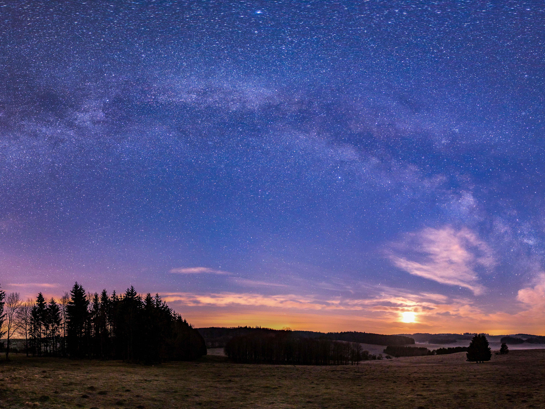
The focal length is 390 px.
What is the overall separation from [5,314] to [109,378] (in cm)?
5065

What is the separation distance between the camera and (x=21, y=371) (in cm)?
4466

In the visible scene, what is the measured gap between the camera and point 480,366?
241 feet

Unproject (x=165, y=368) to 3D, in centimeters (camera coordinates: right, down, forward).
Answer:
(-1855, 2876, 6972)

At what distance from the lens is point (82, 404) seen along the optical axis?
101ft

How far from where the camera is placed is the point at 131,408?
103 ft

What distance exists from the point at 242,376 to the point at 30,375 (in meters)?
27.4

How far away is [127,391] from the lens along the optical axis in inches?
1487

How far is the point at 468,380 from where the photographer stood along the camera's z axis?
1900 inches

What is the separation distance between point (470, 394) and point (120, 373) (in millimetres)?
42122

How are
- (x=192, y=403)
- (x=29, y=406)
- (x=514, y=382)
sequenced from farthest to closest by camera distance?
(x=514, y=382) → (x=192, y=403) → (x=29, y=406)

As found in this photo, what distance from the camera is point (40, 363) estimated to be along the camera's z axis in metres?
63.9

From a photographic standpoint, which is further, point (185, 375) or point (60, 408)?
point (185, 375)

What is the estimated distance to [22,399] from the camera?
1201 inches

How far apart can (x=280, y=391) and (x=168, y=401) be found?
13.1 meters

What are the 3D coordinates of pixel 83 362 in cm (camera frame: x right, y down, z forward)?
(-3392, 2861, 7315)

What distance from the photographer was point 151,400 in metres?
35.2

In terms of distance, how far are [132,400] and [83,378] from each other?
34.9 feet

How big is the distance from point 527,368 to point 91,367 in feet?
224

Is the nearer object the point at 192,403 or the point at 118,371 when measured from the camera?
the point at 192,403

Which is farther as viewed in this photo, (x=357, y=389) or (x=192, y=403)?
(x=357, y=389)

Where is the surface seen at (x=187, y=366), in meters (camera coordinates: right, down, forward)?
(-15.99, 31.25, 76.08)

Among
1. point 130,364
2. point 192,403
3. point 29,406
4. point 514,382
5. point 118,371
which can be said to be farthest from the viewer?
point 130,364
